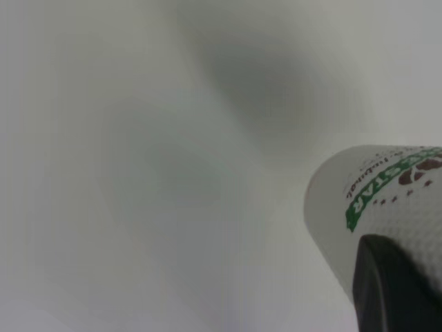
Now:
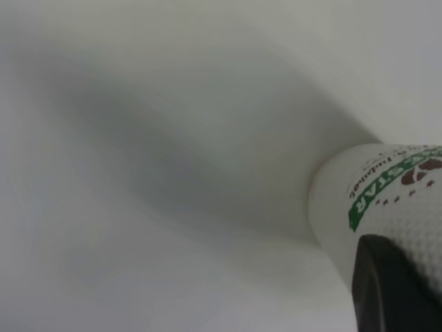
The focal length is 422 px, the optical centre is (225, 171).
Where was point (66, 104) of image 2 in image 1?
[192, 47]
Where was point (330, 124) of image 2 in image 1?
[348, 115]
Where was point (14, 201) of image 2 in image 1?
[144, 92]
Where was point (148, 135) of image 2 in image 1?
[231, 82]
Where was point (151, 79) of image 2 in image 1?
[245, 48]
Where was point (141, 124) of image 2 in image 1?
[229, 73]
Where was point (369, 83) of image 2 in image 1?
[384, 98]
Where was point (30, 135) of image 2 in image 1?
[166, 57]
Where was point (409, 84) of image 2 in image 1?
[412, 108]
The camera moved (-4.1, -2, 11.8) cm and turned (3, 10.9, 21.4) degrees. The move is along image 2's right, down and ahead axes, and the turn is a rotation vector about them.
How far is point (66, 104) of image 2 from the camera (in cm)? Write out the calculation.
In image 1: (192, 47)
Lens distortion: small
With the camera's turn undone = (192, 47) rotated by (-3, -10.9, -21.4) degrees = (71, 102)
Parallax in x = 71 - 66 = 5 px, too small to triangulate
Estimated depth: about 19.9 cm
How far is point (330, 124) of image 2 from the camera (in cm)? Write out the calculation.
In image 1: (348, 115)
Lens distortion: small
With the camera's turn undone = (348, 115) rotated by (-3, -10.9, -21.4) degrees = (242, 113)
Parallax in x = 242 - 330 = -88 px
Pixels from centre = 242 - 225 = 17 px
Depth = (focal length * move right - pixels from centre * move ahead) / parallax = (422 * (-4.1) - 17 * 11.8) / (-88) = (-1730.2 - 200.6) / (-88) = -1930.8 / (-88) = 21.9 cm
